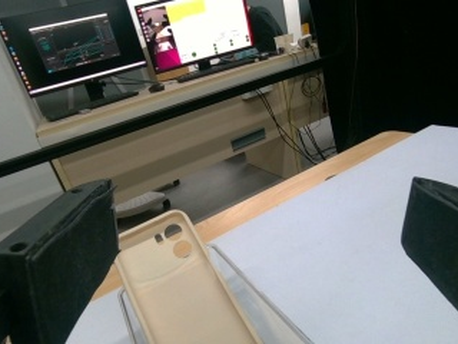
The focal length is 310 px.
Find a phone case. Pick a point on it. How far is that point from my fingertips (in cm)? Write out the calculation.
Where the fingertips would meet: pixel (252, 192), depth ≈ 11.4 cm
Phone case: pixel (182, 294), depth ≈ 28.0 cm
Ahead = object depth - fingertip depth = 28.0 - 11.4 = 16.6 cm
Right of the fingertips ≈ -4.9 cm
Down from the fingertips ≈ 10.3 cm
Straight-line distance = sqrt(ahead^2 + right^2 + down^2) = sqrt(16.6^2 + (-4.9)^2 + 10.3^2) = 20.1 cm
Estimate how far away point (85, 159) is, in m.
1.336
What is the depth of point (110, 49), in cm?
161.8
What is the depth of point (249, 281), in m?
0.343
